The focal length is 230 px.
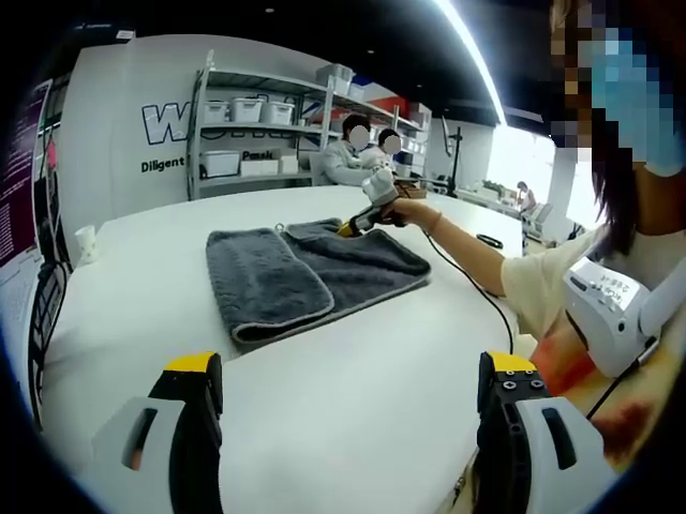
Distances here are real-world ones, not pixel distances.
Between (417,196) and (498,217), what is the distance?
63.5 centimetres

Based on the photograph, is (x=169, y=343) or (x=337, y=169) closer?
(x=169, y=343)

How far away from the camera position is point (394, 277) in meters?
0.409

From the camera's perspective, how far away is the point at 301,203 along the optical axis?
0.898 m

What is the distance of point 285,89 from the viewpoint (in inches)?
87.52

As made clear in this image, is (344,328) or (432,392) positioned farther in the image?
(344,328)

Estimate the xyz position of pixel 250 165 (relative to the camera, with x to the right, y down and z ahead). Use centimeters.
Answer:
(-106.1, -99.0, 217.6)

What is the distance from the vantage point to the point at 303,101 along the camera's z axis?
2.659 m

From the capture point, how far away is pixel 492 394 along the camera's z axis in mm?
67

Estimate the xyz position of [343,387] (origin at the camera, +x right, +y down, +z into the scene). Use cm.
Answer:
(-0.4, 13.4, 20.5)

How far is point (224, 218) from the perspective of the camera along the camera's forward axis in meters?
0.646

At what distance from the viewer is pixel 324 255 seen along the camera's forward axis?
0.446 meters

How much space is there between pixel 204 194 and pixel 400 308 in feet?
8.625

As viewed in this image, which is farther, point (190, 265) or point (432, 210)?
point (432, 210)

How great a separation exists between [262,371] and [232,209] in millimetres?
712

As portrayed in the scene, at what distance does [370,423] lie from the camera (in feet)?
0.548

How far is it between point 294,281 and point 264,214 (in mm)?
467

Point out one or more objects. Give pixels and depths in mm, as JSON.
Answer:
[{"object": "towel", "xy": [310, 273], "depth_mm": 345}, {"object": "white counter", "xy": [354, 396], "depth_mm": 195}]
